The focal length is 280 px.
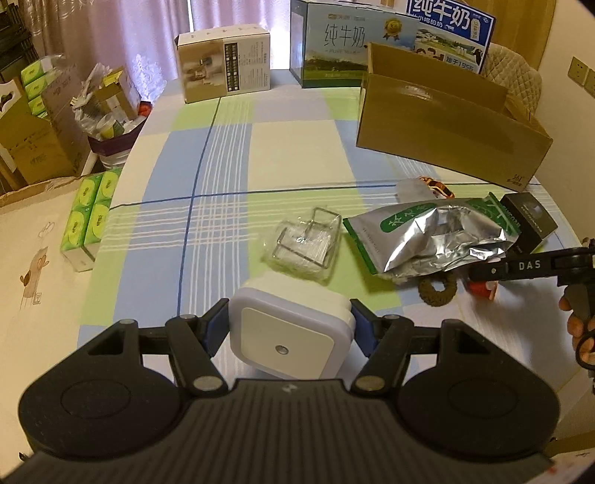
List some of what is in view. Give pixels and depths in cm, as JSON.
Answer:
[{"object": "cardboard box", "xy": [446, 127], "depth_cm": 35.5}, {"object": "white night light", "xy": [290, 335], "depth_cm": 12.3}]

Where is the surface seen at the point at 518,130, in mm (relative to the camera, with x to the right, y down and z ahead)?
(354, -167, 298)

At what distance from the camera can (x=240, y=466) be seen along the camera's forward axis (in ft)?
0.12

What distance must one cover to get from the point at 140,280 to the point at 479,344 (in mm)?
307

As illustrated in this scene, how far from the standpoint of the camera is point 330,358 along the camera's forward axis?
0.12 m

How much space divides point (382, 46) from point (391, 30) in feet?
0.19

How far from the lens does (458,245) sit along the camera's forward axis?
0.26 metres

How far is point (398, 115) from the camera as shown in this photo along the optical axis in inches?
14.73

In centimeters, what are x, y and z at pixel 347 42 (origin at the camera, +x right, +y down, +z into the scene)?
(12.0, -41.0, 47.0)

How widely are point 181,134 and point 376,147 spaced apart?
0.34m

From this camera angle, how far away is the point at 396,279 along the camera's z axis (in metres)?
0.28

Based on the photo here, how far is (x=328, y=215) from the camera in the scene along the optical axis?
32.5 cm

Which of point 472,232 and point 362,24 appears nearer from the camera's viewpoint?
point 472,232

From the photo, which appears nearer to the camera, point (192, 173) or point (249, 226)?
point (249, 226)

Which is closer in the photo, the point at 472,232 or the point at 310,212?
the point at 472,232

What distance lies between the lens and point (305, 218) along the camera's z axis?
0.33m

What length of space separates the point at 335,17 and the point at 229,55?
23.1cm

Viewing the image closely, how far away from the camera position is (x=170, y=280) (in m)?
0.28
